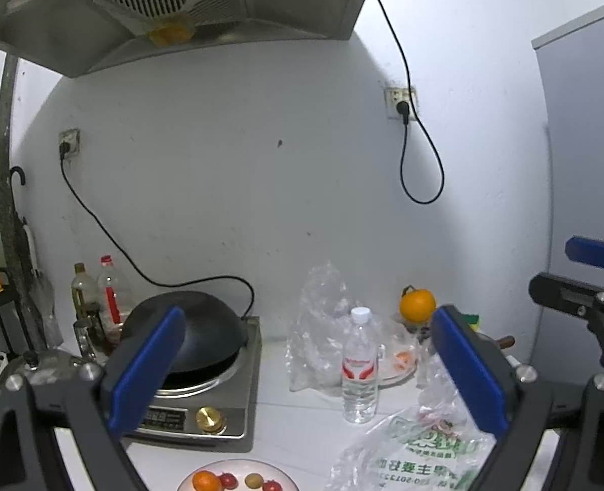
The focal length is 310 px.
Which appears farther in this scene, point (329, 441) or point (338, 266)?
point (338, 266)

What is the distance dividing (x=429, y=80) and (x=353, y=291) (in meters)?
0.634

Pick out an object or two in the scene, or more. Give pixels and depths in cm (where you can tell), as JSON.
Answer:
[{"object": "printed plastic bag", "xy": [409, 477], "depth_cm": 35.4}, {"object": "white plate", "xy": [187, 487]}, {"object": "water bottle", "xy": [361, 366]}, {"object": "upturned black wok", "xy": [192, 330]}, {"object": "larger orange", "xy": [417, 305], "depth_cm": 72.8}, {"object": "induction hob", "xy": [202, 401], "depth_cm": 47.2}]

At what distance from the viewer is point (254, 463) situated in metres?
0.383

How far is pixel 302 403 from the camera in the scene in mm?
573

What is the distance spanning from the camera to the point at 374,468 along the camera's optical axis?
15.13 inches

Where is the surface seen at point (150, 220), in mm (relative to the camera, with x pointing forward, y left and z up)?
(783, 420, 63)

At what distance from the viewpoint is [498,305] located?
0.859 metres

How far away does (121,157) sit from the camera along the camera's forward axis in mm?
746

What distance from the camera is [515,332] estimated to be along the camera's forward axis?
883mm

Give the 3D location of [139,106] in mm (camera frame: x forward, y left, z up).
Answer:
(722, 461, 382)

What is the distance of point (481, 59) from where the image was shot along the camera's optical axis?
71.2cm

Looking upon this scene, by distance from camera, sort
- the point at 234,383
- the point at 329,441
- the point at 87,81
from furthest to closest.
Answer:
1. the point at 87,81
2. the point at 234,383
3. the point at 329,441

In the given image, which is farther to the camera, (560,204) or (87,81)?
(87,81)

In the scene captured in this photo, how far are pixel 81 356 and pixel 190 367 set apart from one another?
47.2 centimetres

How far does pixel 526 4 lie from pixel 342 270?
1.230 m

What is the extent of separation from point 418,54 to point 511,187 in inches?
19.47

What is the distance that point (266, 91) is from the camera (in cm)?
72.9
